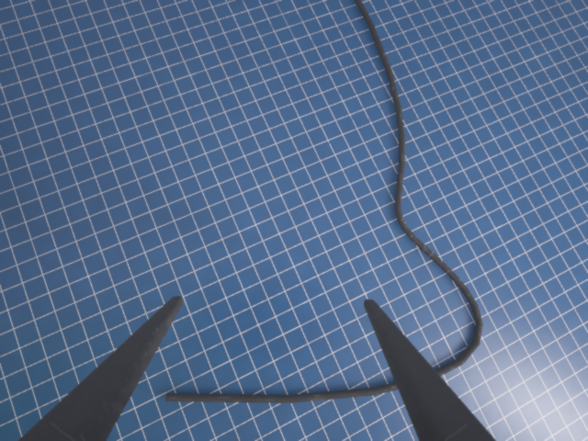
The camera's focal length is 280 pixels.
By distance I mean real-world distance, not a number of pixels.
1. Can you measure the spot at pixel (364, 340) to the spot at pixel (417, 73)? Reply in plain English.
In the real scene, the spot at pixel (364, 340) and the spot at pixel (417, 73) are separated by 24.8 cm, point to point.
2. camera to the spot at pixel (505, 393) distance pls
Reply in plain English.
The depth of the spot at pixel (505, 393) is 22.7 cm.
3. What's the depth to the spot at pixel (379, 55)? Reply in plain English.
The distance from the camera to the spot at pixel (379, 55) is 26.8 cm.
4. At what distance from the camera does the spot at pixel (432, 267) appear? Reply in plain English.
From the viewpoint of this photo, the spot at pixel (432, 267) is 24.0 cm away.
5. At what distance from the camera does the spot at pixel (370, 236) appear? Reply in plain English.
Seen from the camera, the spot at pixel (370, 236) lies at a depth of 24.0 cm.
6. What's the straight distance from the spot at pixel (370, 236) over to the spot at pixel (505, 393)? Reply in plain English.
The actual distance between the spot at pixel (370, 236) and the spot at pixel (505, 393) is close to 16.4 cm.
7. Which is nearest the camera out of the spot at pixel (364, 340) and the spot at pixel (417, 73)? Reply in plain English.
Comparing how far the spot at pixel (364, 340) and the spot at pixel (417, 73) are from the camera, the nearer is the spot at pixel (364, 340).
